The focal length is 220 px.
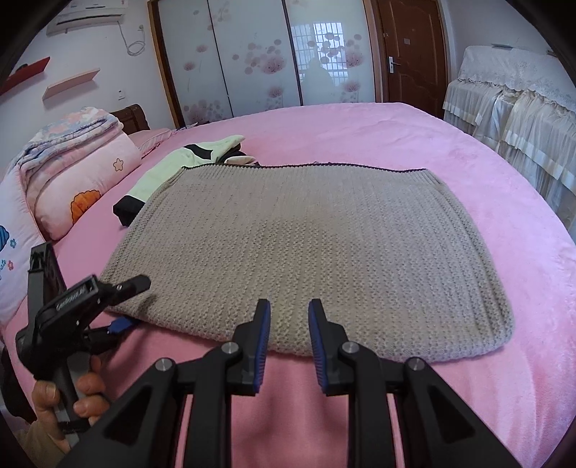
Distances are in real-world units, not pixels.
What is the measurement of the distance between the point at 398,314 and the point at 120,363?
0.932 feet

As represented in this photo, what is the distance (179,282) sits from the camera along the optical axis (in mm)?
210

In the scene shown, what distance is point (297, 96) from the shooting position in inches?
68.07

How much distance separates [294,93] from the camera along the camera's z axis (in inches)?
67.45

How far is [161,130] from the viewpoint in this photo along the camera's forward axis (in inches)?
49.90

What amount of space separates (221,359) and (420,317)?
165 millimetres

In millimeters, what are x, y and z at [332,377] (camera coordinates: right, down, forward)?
(15, 46, 66)

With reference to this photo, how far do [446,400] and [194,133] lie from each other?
58.93 inches

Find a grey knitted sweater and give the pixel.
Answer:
(310, 252)

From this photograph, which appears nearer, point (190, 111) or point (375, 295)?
point (375, 295)

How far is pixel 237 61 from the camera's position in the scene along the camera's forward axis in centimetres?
150.9

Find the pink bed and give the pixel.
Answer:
(504, 202)

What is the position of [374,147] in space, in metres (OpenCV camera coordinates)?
(0.212, -0.244, 0.472)

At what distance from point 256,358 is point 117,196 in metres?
0.838

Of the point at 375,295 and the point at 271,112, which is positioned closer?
the point at 375,295

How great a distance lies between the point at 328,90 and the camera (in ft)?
5.388

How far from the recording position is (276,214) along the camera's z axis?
27.6cm

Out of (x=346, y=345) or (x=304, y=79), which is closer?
(x=346, y=345)

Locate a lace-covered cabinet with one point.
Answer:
(511,108)

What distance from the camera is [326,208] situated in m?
0.277
